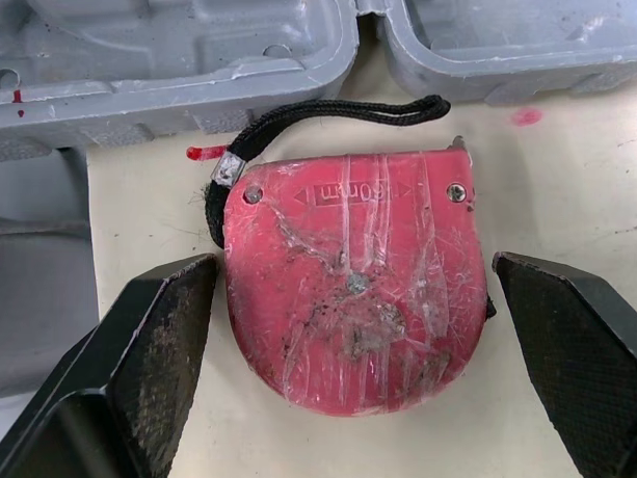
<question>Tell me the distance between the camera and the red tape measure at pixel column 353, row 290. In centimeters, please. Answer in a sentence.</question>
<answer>From the look of it, the red tape measure at pixel column 353, row 290 is 8.7 cm from the camera.</answer>
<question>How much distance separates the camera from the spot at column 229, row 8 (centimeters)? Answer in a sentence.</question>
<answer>In camera coordinates, the spot at column 229, row 8 has a depth of 10.6 cm.</answer>
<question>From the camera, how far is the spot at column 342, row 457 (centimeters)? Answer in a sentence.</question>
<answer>The distance from the camera to the spot at column 342, row 457 is 8.9 cm.</answer>
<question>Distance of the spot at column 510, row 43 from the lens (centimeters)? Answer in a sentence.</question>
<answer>Measured from the camera, the spot at column 510, row 43 is 11.5 cm away.</answer>
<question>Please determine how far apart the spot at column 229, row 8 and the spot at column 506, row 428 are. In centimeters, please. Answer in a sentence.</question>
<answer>The actual distance between the spot at column 229, row 8 and the spot at column 506, row 428 is close to 12.4 cm.</answer>
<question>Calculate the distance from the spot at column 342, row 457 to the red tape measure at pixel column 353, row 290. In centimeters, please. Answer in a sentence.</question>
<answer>The estimated distance from the red tape measure at pixel column 353, row 290 to the spot at column 342, row 457 is 3.8 cm.</answer>
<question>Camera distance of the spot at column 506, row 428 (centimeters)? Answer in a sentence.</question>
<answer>The distance between the lens and the spot at column 506, row 428 is 9.2 cm.</answer>
